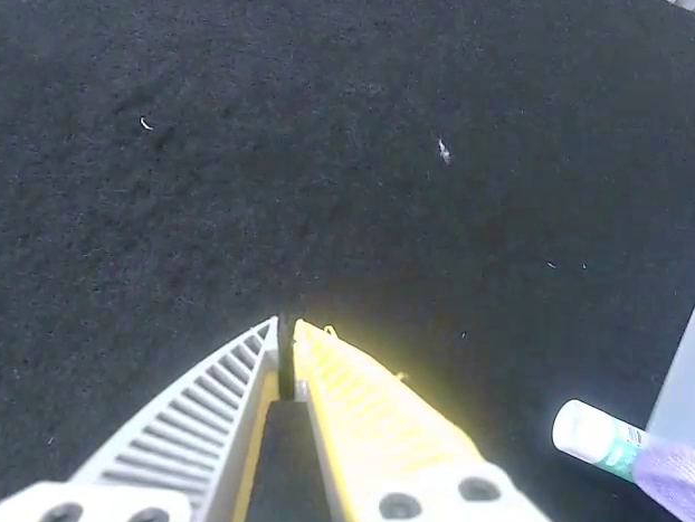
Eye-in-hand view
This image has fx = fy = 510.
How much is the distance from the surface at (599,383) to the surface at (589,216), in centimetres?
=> Around 8.2 centimetres
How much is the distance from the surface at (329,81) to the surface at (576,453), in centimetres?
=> Around 20.5 centimetres
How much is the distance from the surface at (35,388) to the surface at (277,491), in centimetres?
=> Around 9.6 centimetres
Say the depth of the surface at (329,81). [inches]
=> Around 10.4 inches
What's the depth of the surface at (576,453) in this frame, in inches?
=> Around 7.9 inches
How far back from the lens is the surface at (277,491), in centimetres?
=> Around 18.3 centimetres
